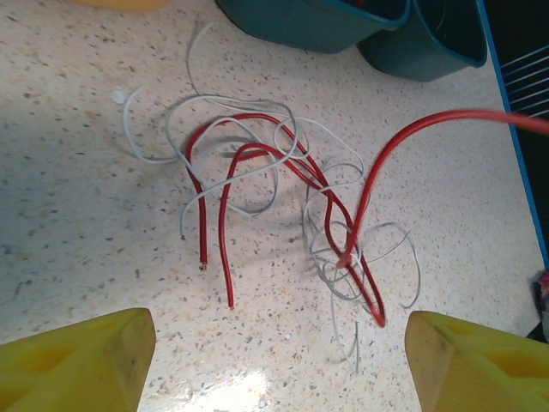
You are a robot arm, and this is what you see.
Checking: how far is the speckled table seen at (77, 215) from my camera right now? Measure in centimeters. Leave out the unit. 15.6
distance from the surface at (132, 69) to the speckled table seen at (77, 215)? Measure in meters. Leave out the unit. 0.087
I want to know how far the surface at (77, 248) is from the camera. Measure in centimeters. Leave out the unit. 15.4
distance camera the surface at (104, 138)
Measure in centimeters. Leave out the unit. 17.0
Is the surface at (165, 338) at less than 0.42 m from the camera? yes
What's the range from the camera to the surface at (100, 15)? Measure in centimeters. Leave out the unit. 18.0
